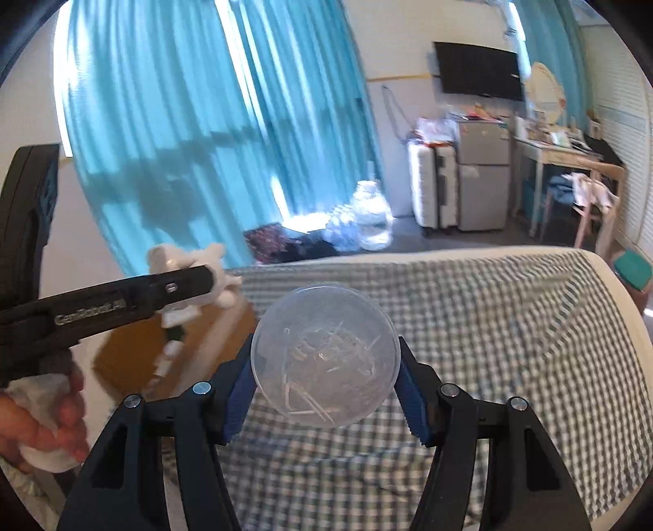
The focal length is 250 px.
The estimated depth of pixel column 143, row 132 from the camera is 31 inches.
Taking pixel column 426, row 389 as the reference, pixel column 389, row 163 is farther away by 69 inches.
By my estimate, pixel column 416, row 338 is 15 inches from the camera.
Between pixel column 160, row 188 and pixel column 464, row 161, the object deeper in the scene is pixel column 464, row 161.
In this image, the depth of pixel column 511, row 184 is roughly 60 inches.
Between pixel column 464, row 161 and pixel column 143, row 132, the distance is 71 inches.
